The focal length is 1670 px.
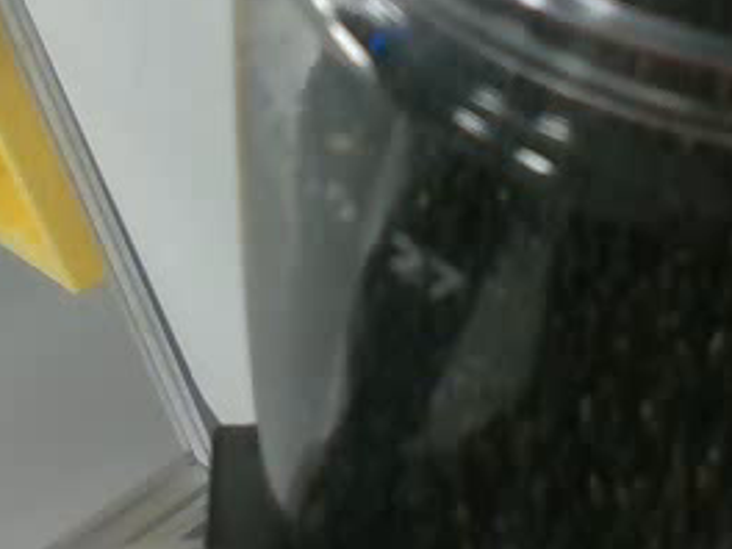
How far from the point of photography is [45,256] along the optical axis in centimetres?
97.0

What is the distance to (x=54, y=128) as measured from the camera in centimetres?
89.6

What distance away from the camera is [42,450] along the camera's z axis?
1159 millimetres

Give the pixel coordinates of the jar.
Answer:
(650,173)

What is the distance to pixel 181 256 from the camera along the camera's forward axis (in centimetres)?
72.5

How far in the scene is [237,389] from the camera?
2.555ft

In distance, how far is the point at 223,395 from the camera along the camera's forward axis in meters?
0.796

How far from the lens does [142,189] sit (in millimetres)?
715
